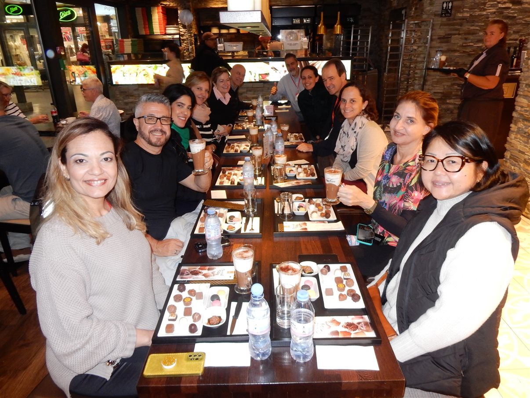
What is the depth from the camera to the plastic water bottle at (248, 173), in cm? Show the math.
Opposite edges: (248, 156), (248, 189)
Actual size parallel to the image plane ≈ 23.1 cm
Size in pixels = 189 − 156 = 33 px
Focal length ≈ 340 px
Distance = focal length × actual size ÷ size in pixels = 340 × 23.1 ÷ 33 = 238.0 cm
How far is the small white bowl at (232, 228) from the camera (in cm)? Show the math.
Opposite edges: (222, 227), (241, 226)
Actual size parallel to the image plane ≈ 11.4 cm
Size in pixels = √((241 − 222)² + (227 − 226)²) = 19 px
Distance = focal length × actual size ÷ size in pixels = 340 × 11.4 ÷ 19 = 204.0 cm
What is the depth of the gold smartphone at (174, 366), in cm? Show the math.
Opposite edges: (145, 365), (204, 362)
Actual size parallel to the image plane ≈ 20.6 cm
Size in pixels = √((204 − 145)² + (365 − 362)²) = 59 px
Distance = focal length × actual size ÷ size in pixels = 340 × 20.6 ÷ 59 = 118.7 cm
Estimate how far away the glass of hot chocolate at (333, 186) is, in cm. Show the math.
Opposite edges: (332, 166), (334, 204)
Actual size parallel to the image plane ≈ 24.7 cm
Size in pixels = √((334 − 332)² + (204 − 166)²) = 38 px
Distance = focal length × actual size ÷ size in pixels = 340 × 24.7 ÷ 38 = 221.0 cm
